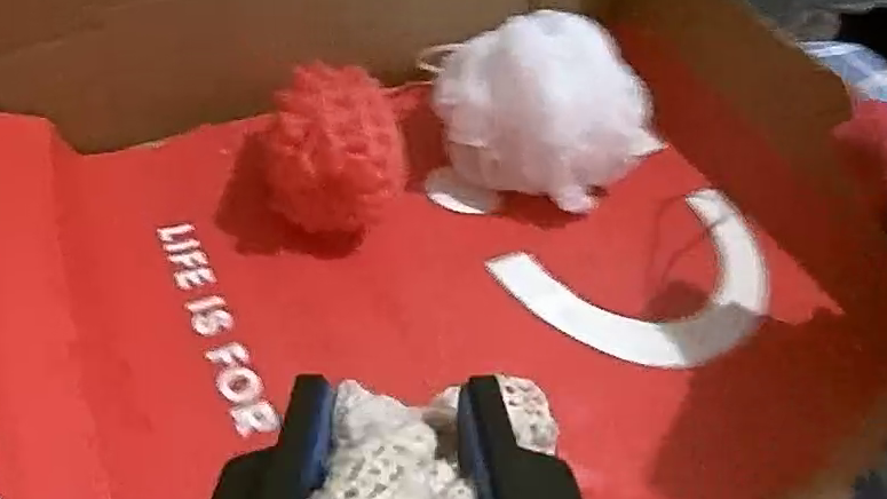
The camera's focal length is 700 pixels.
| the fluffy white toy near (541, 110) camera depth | 261 mm |
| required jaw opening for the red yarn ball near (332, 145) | 50 mm |
